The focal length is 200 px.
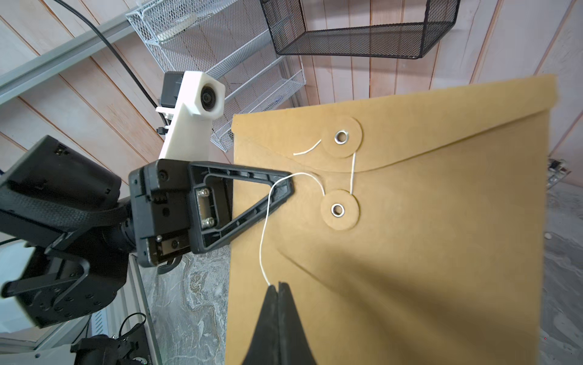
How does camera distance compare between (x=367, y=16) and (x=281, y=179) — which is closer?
(x=281, y=179)

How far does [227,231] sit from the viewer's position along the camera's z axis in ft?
0.494

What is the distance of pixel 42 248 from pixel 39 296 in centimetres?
4.0

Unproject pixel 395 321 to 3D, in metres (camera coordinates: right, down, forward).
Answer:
(0.064, 0.072, 0.111)

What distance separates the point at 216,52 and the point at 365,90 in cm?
41.1

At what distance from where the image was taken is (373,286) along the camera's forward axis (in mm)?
116

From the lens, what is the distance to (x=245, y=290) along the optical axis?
15.6 centimetres

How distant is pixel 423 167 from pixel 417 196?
0.046 feet

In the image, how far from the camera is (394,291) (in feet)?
0.366

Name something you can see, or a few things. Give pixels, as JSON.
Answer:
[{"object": "string", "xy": [260, 248]}]

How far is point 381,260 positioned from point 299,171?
0.068 metres

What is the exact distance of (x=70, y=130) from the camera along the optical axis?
43.5cm

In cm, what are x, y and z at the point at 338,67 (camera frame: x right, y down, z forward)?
(17.1, -30.4, 59.2)

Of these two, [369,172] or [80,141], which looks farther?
[80,141]

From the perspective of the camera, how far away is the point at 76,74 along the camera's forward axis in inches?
16.10

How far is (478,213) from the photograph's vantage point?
93 millimetres

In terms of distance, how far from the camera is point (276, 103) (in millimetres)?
615

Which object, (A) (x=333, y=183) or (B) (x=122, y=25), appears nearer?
(A) (x=333, y=183)
